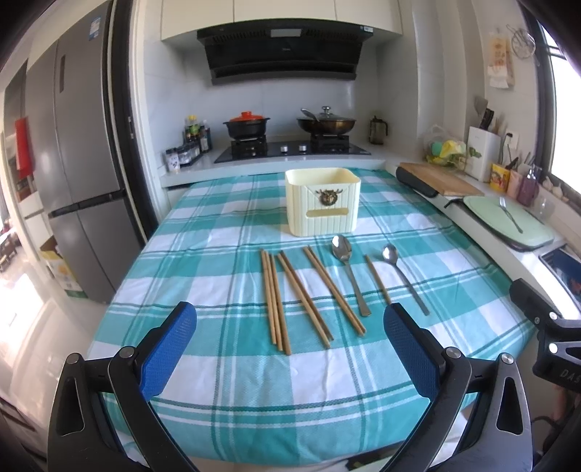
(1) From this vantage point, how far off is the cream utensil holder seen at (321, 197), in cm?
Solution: Approximately 46.5cm.
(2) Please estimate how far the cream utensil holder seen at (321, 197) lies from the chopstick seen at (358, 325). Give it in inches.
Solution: Approximately 10.7in.
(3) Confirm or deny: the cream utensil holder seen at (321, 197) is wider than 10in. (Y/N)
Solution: N.
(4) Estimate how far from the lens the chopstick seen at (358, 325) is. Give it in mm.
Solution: Approximately 302mm.
